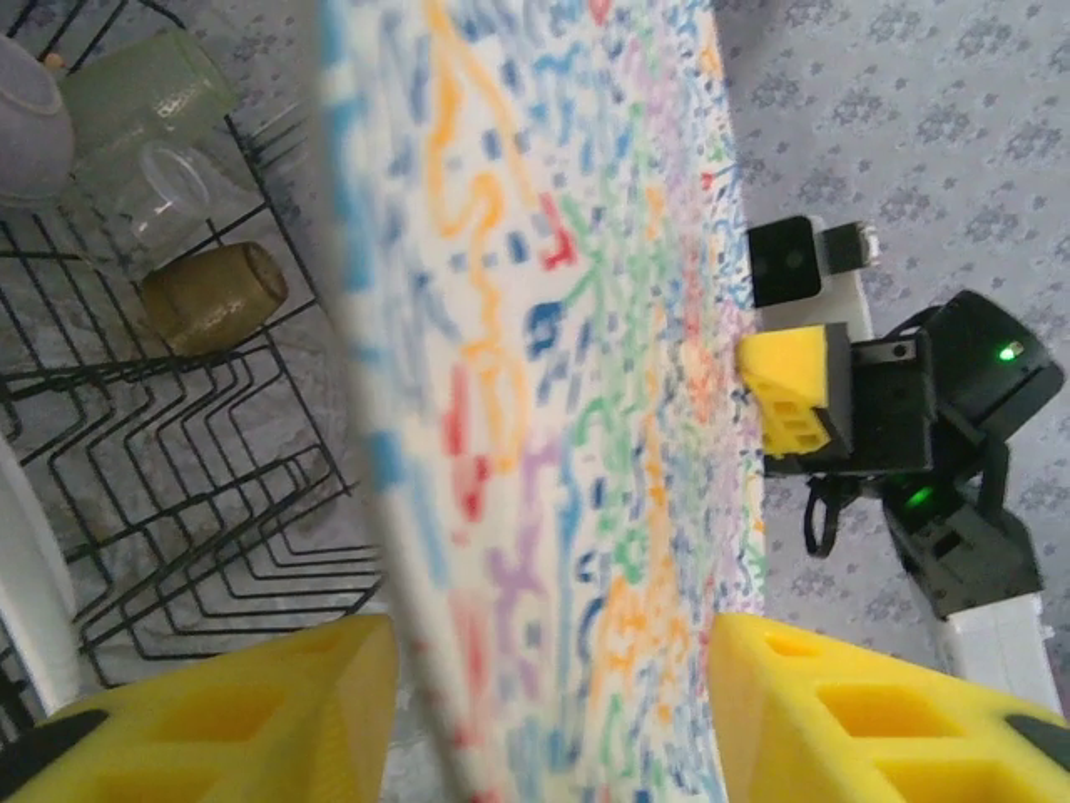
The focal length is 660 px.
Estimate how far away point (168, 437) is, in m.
0.467
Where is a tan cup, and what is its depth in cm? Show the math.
Pixel: (214, 296)
Endpoints: (149, 323), (282, 276)
Size in pixels = √((282 - 149)² + (323 - 276)²) = 141 px
Physical size ≈ 9.8 cm
Depth = focal length · physical size / size in pixels = 660 · 9.8 / 141 = 45.9 cm
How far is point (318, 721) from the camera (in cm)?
6.5
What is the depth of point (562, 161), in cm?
9.7
